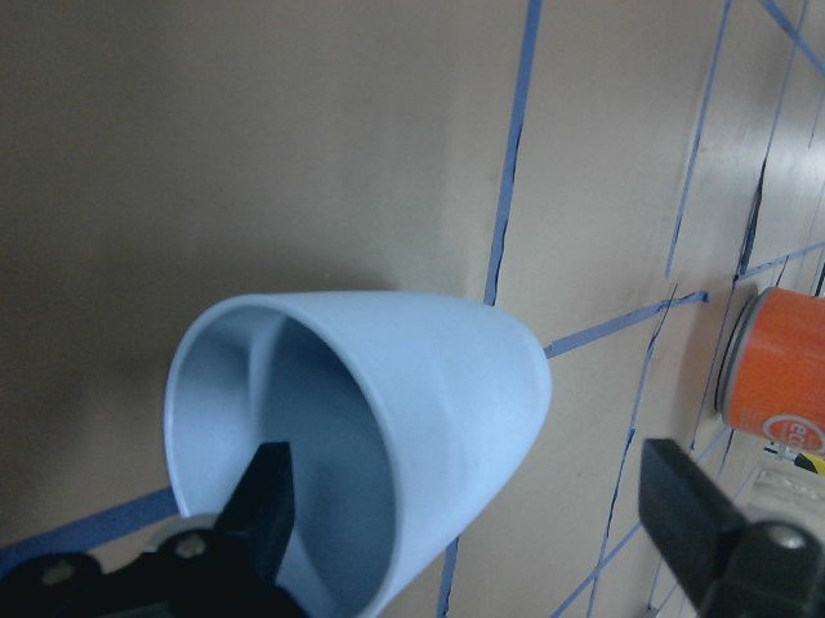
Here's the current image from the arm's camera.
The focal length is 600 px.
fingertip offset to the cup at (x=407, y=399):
Left: 1.4 cm, up: 2.6 cm, back: 2.9 cm
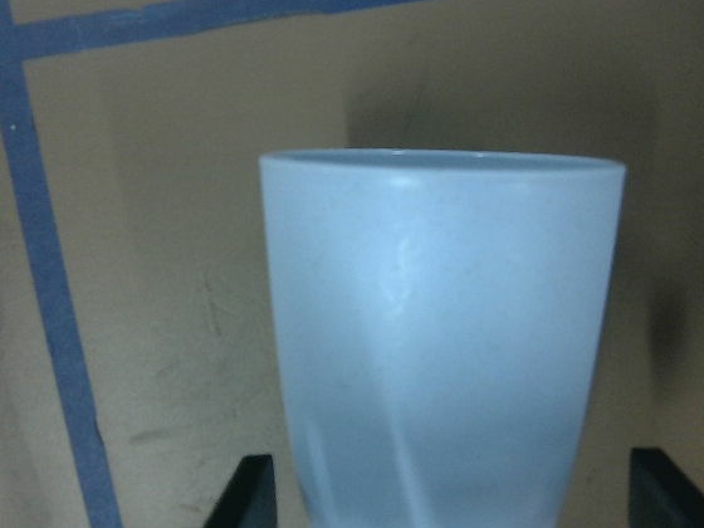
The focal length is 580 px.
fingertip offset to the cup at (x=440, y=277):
Left: 0.5 cm, up: 6.0 cm, back: 5.5 cm
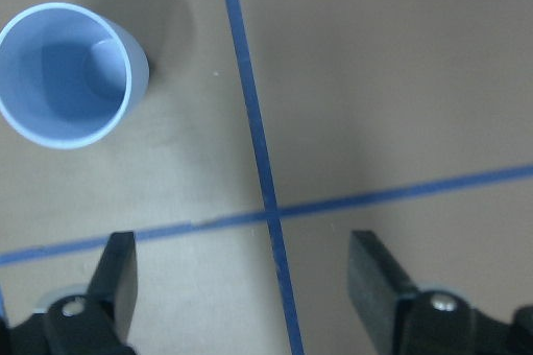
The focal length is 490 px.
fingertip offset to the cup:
Left: 11.5 cm, up: 4.4 cm, forward: 19.8 cm
